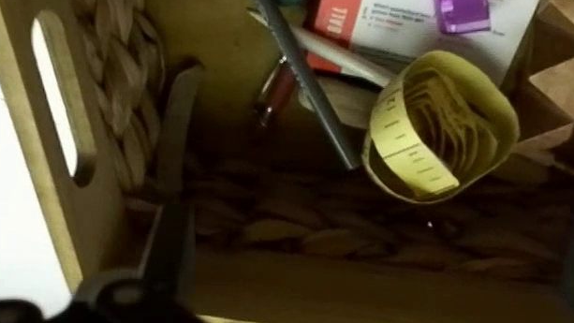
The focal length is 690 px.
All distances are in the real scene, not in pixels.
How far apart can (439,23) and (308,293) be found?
128 millimetres

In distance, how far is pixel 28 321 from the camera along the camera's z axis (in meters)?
0.10

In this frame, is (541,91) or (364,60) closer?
(541,91)

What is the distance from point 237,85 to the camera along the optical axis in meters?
0.35

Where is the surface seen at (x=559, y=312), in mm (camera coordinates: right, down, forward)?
(107, 60, 279)

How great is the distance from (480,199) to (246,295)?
0.404ft

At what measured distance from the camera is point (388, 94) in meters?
0.29

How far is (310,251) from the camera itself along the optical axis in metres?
0.32

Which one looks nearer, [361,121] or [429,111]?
[429,111]

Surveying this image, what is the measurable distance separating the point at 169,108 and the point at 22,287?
0.21 meters

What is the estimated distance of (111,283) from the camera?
115 mm

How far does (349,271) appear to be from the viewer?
30.5 centimetres

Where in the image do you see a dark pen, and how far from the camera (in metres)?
(283, 34), 0.301 metres

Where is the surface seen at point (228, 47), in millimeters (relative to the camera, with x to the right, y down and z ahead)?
(-29, -57, 339)

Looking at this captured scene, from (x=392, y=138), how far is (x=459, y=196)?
0.229 feet

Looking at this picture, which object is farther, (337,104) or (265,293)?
(337,104)

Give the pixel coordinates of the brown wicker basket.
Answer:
(373, 296)

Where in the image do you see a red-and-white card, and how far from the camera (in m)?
(390,15), 0.309 m

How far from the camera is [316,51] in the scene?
31.2 centimetres

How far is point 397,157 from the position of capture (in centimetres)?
29.1

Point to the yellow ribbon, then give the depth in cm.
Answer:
(401, 141), 28.7 cm
